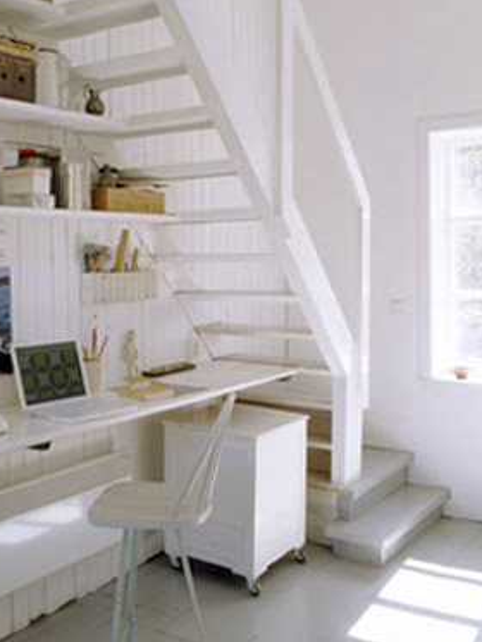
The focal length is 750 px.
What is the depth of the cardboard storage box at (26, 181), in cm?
252.3
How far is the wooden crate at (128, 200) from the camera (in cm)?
296.1
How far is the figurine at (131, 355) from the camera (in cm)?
339.6
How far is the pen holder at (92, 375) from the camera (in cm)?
293.0
